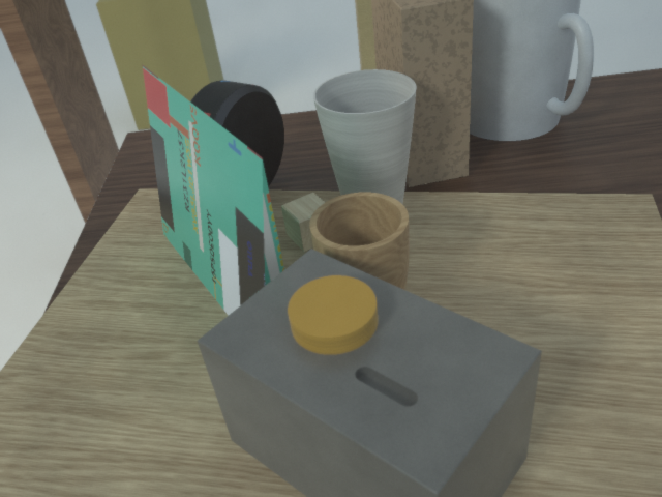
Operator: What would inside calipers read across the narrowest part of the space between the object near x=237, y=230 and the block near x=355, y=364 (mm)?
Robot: approximately 14 millimetres
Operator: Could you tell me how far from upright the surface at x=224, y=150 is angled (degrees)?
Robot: approximately 10 deg
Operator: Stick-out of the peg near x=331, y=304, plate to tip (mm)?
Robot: approximately 10 millimetres
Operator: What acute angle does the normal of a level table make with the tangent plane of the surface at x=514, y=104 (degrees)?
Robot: approximately 3 deg
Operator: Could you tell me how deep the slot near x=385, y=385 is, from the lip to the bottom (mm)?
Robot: approximately 4 millimetres
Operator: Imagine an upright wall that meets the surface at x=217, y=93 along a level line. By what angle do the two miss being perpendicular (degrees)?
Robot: approximately 10 deg
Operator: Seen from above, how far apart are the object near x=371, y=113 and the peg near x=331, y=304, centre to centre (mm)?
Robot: approximately 182 millimetres
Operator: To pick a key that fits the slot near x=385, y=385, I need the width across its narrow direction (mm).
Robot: approximately 7 millimetres
